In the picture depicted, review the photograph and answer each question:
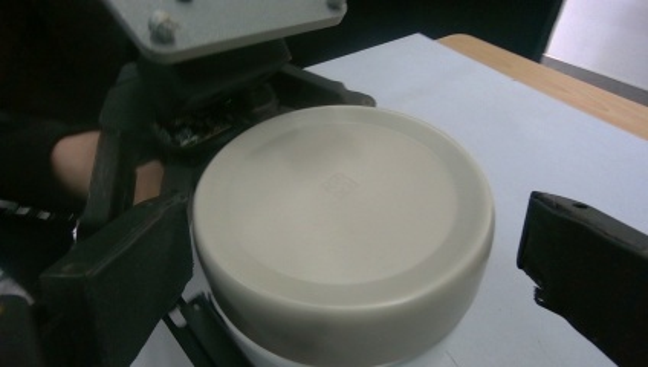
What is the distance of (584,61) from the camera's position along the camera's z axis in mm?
1735

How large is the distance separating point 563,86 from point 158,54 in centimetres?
50.4

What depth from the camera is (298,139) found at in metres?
0.097

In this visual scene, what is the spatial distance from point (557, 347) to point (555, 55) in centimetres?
215.3

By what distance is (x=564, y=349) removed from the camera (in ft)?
0.665

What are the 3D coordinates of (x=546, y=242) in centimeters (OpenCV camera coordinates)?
(5.2, 1.4, 7.7)

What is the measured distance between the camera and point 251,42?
0.304ft

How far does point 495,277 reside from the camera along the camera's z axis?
0.789ft

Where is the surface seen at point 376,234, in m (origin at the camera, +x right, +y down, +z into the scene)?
(0.012, 0.012, 0.076)

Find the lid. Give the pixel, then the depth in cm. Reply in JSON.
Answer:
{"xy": [336, 201], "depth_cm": 8.3}

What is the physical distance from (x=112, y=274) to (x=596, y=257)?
0.094 metres

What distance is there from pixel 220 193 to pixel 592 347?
24.5 cm

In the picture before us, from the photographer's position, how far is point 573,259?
0.071 m

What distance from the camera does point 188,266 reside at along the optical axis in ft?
0.277

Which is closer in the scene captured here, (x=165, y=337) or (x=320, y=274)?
(x=320, y=274)

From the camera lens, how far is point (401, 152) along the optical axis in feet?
0.307

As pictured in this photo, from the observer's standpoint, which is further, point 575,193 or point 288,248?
point 575,193

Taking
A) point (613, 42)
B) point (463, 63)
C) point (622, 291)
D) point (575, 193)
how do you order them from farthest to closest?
point (613, 42)
point (463, 63)
point (575, 193)
point (622, 291)
